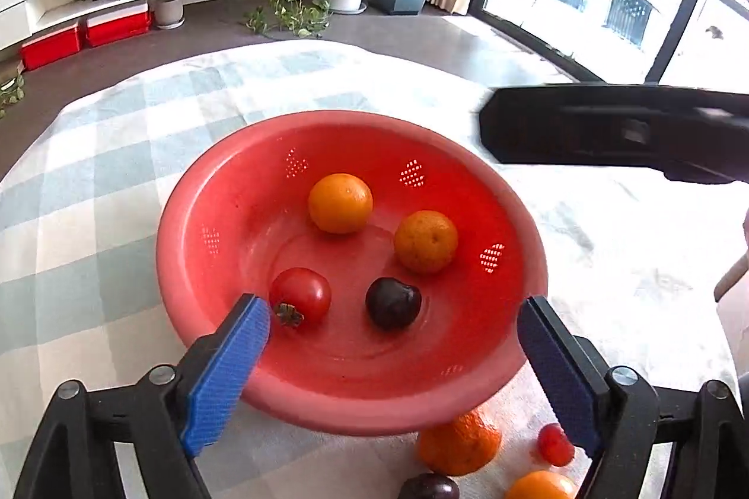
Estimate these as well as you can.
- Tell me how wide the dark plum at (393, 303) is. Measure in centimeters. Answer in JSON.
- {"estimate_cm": 3.1}
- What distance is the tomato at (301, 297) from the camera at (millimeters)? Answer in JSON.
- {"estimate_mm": 179}
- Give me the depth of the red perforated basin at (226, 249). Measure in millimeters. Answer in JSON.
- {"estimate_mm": 195}
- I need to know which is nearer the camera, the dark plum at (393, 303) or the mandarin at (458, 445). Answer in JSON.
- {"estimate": "mandarin"}
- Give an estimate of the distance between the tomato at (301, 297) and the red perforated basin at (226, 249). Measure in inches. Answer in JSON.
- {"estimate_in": 2.2}
